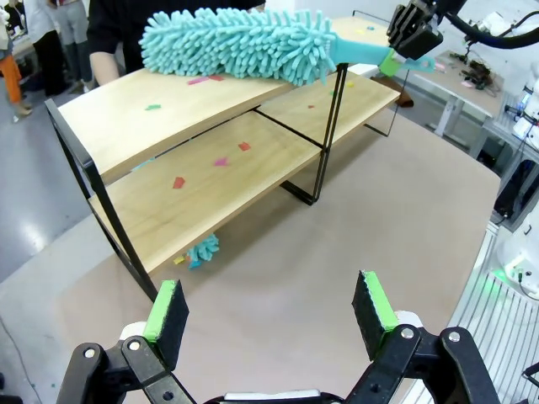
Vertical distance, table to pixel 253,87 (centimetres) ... 34
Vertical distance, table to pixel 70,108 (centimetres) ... 34
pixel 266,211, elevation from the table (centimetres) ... 0
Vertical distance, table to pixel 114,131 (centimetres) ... 34
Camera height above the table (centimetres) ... 52
